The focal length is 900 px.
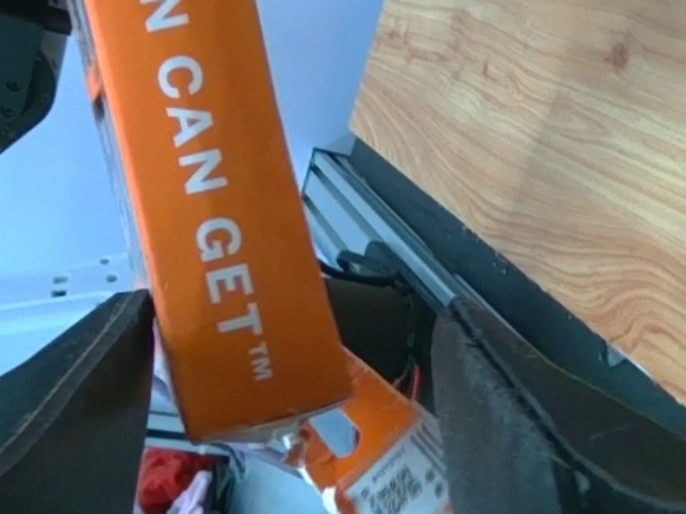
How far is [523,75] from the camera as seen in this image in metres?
0.497

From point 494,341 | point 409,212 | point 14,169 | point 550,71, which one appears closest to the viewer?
point 494,341

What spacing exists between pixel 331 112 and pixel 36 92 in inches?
18.45

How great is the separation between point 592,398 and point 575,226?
337 millimetres

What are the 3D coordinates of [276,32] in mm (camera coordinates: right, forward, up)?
(-59, 773, 197)

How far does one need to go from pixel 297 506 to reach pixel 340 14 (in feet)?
1.362

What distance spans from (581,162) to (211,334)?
339mm

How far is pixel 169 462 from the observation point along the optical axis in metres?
0.910

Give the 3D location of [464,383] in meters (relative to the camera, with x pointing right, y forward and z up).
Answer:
(0.014, 0.107, -0.015)

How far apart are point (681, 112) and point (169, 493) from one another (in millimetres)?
684

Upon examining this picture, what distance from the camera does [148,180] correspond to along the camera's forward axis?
0.120 metres

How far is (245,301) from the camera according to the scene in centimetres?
12.5

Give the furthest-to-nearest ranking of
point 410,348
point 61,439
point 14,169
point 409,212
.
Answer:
point 14,169 > point 409,212 > point 410,348 > point 61,439

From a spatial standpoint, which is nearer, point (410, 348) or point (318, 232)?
point (410, 348)

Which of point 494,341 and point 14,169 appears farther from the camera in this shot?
point 14,169

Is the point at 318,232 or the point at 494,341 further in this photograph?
the point at 318,232

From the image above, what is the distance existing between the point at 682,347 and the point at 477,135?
0.220 m

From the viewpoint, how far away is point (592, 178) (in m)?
0.422

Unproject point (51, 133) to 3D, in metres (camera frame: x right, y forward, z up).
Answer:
(-0.254, 0.761, 0.108)

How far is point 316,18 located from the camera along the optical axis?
2.542 ft

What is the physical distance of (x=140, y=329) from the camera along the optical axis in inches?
5.00

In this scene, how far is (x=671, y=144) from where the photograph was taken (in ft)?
1.225

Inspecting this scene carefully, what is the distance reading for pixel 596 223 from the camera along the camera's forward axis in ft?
1.351
